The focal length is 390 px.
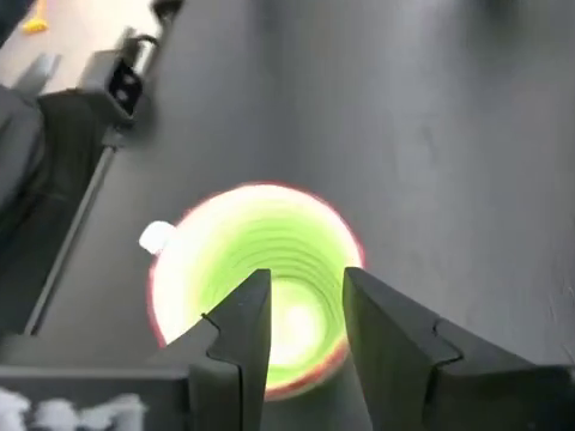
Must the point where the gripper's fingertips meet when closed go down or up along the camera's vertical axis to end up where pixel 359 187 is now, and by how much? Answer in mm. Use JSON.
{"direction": "up", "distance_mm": 39}

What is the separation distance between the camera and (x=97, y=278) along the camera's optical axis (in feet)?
0.931

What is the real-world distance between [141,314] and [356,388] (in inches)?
5.95

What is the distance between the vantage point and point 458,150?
28.7cm

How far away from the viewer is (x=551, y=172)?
270 mm

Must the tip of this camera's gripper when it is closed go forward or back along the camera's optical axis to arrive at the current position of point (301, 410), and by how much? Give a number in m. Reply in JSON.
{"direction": "forward", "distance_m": 0.118}

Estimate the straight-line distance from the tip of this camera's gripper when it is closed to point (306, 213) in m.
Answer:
0.052

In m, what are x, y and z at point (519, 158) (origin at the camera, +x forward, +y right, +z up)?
(0.277, 0.162, 0.040)

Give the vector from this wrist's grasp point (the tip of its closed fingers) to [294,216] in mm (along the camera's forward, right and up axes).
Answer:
(52, -3, 18)

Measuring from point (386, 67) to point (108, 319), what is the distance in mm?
297

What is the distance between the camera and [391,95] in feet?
1.043

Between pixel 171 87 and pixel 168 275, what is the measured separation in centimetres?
25.7

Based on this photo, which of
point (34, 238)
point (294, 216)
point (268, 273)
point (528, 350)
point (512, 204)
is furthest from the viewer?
point (34, 238)

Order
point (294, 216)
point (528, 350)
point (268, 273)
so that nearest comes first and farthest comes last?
point (268, 273), point (294, 216), point (528, 350)

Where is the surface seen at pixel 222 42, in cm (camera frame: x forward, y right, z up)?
(37.6, -6.5, 17.0)

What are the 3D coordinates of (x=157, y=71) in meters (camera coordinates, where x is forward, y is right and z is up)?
(0.371, -0.128, 0.141)

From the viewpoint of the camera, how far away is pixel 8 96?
0.613 meters

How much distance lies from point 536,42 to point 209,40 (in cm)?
28.8

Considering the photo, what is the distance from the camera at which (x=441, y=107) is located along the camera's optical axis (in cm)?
30.6

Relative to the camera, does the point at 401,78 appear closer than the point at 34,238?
Yes

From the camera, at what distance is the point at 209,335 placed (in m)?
0.065

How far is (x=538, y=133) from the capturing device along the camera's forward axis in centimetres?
28.4

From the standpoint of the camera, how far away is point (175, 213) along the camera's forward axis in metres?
0.298

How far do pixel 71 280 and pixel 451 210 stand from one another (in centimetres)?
28.2

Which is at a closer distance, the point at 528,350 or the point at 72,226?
the point at 528,350

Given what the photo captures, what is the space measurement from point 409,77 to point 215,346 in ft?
1.035

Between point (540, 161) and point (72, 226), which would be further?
point (72, 226)
